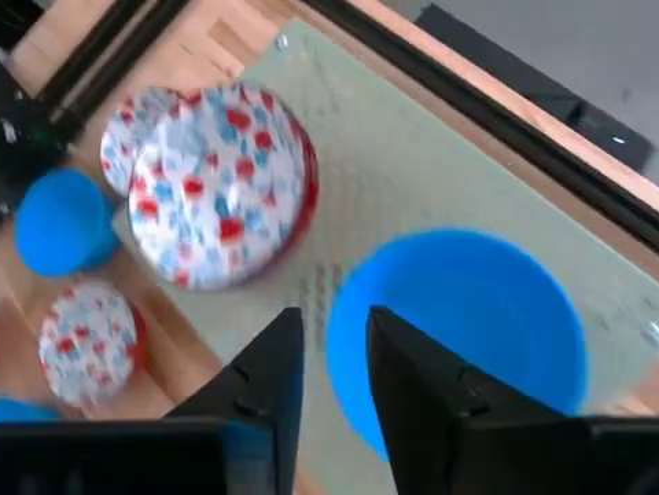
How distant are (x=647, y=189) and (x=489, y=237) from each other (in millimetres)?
237

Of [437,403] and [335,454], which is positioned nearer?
[437,403]

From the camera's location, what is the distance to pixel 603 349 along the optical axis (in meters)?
0.250

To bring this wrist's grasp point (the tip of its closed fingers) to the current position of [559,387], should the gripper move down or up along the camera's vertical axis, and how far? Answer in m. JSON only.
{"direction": "down", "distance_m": 0.044}

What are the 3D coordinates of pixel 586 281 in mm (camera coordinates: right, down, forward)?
(142, 19, 257)

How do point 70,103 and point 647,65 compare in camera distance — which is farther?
point 647,65

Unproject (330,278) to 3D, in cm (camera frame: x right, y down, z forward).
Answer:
(0.0, 2.0, 29.0)

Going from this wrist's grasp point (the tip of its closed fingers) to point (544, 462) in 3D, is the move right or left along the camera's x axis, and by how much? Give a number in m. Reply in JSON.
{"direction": "right", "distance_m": 0.018}

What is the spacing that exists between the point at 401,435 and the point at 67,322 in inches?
18.34

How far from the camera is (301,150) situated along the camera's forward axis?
9.26 inches

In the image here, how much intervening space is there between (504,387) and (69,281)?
0.549 meters

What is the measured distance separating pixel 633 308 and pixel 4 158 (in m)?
0.606

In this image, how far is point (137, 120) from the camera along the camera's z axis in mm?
463

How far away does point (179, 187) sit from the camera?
274 millimetres

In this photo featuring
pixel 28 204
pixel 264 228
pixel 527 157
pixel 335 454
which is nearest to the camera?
pixel 264 228

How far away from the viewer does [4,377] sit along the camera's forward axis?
50.1 centimetres

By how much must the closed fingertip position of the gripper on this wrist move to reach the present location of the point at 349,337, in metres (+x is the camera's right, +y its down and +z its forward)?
(0.008, 0.028, 0.122)

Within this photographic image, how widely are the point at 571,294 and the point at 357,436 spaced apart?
148mm

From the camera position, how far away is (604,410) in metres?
0.245

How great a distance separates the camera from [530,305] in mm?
226

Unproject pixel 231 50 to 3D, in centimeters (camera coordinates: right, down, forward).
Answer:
(-11.4, -22.8, 50.7)

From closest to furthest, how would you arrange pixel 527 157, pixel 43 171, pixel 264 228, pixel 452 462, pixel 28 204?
pixel 452 462 → pixel 264 228 → pixel 527 157 → pixel 28 204 → pixel 43 171

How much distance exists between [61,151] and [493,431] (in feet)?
1.975

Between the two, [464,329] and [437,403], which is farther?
[464,329]

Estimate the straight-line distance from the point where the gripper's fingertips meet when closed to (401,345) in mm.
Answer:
29

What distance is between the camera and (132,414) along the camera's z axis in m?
0.454

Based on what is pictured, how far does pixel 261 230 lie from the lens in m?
0.233
